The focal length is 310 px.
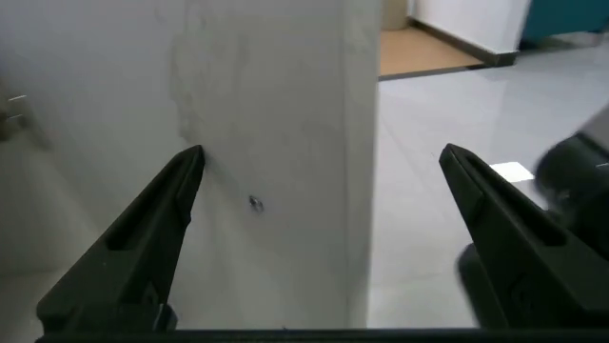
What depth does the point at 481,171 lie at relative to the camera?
0.11 metres

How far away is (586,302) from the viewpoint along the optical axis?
0.213 ft

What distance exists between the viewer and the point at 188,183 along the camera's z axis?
4.27 inches

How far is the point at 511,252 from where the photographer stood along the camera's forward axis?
84mm

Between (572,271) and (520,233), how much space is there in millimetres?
13

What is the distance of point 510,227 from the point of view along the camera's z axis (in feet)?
0.28

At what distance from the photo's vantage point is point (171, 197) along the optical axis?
0.10m

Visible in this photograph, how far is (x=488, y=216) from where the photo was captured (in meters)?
0.10

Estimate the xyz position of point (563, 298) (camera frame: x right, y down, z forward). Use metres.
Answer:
(0.057, 0.027, 0.068)

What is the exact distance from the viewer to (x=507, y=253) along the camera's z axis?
86 millimetres

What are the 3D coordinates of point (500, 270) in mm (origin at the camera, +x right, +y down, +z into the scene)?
(57, 27, 90)

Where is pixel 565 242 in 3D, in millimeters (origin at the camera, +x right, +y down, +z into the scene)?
(68, 17, 80)

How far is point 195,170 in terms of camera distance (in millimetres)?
116
